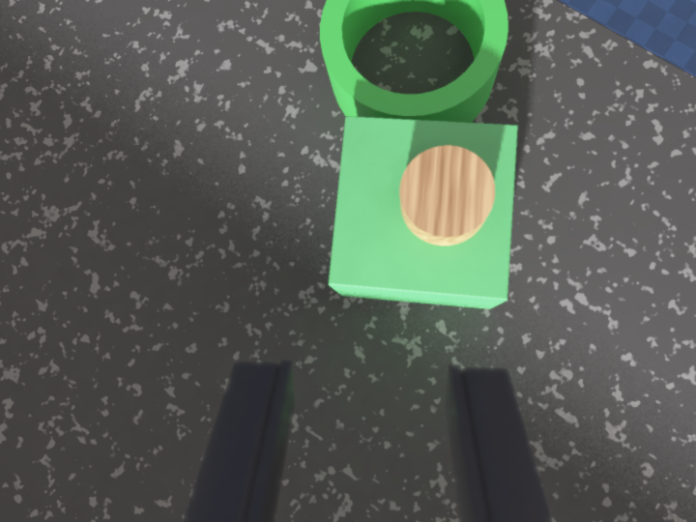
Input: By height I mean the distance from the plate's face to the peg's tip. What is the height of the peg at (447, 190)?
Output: 0.8 inches.
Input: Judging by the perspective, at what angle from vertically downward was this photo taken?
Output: 10°.
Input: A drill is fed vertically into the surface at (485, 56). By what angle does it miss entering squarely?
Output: 0°.
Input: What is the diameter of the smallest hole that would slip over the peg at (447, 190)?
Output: 1.7 inches.
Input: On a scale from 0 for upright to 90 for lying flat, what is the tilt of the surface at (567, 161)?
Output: 90°.
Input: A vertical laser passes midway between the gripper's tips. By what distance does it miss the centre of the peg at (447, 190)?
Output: 3.2 inches.
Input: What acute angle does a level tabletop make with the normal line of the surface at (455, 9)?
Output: 0°.
